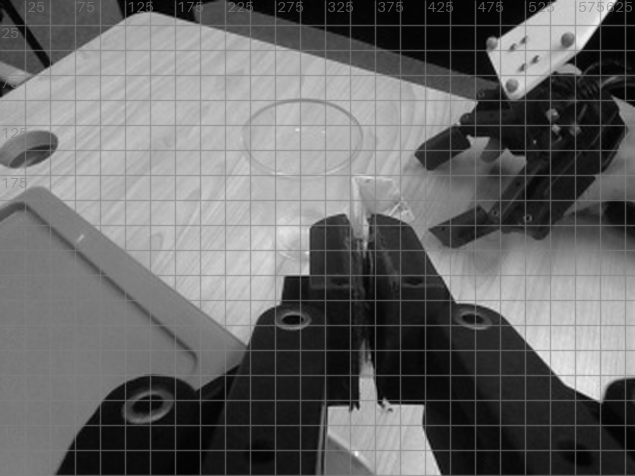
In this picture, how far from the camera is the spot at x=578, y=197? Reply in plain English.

26.9 cm, roughly.

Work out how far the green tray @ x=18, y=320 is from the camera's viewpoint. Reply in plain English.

The camera is 14.4 cm from the green tray @ x=18, y=320.

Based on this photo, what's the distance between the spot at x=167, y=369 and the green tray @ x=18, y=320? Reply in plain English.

They're about 5.7 cm apart.

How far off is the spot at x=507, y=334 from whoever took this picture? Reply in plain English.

Roughly 6.9 cm.

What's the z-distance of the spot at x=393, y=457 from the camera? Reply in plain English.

I'd estimate 23.2 cm.

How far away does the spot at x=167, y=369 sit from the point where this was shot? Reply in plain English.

Looks like 13.2 cm.

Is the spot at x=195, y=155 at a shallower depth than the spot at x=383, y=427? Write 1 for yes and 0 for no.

0

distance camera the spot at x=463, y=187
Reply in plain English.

Close to 35.4 cm.

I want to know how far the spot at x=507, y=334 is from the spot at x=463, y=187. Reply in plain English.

My estimate is 30.4 cm.

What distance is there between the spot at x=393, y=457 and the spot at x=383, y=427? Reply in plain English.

Around 1.6 cm, point to point.

